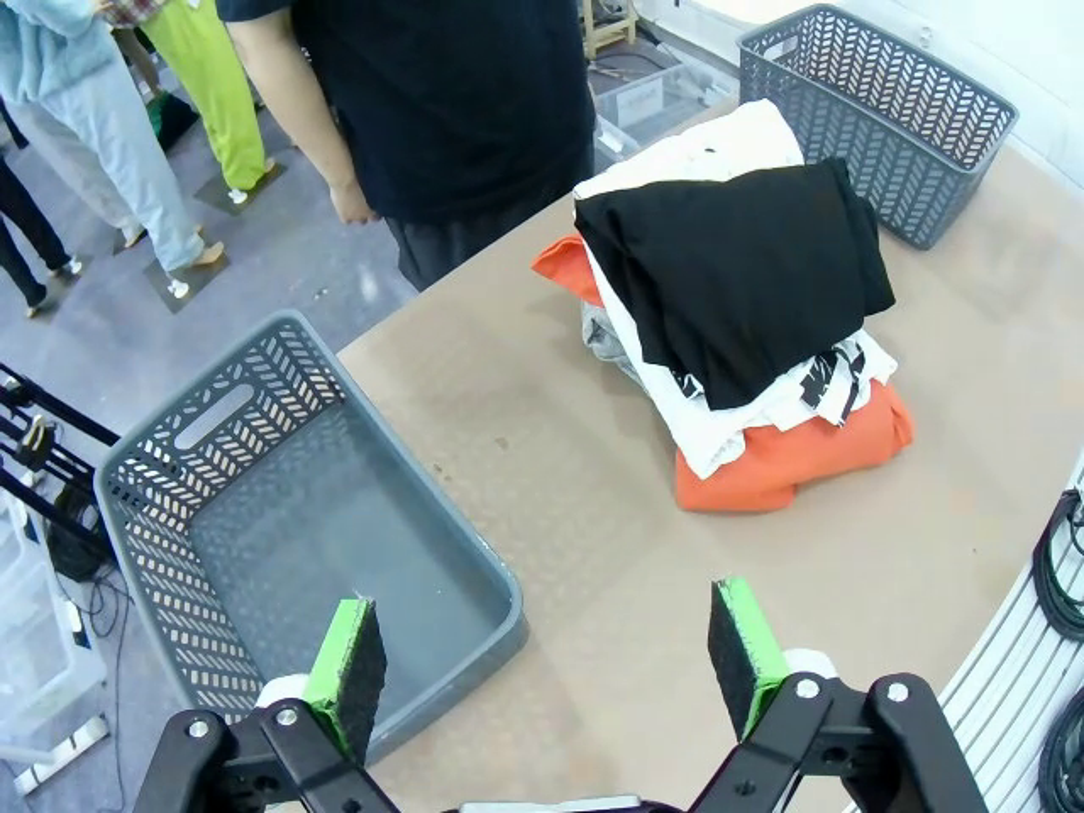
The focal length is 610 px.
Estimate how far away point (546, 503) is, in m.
0.484
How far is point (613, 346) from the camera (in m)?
0.503
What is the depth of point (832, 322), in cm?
39.7
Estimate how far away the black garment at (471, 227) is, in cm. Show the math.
Actual span ≈ 27.7 cm
Edge pixels: (400, 256), (567, 190)
Span in pixels = √((567 − 400)² + (256 − 190)²) = 180 px
Distance from the camera = focal length × actual span ÷ span in pixels = 610 × 27.7 ÷ 180 = 93.9 cm
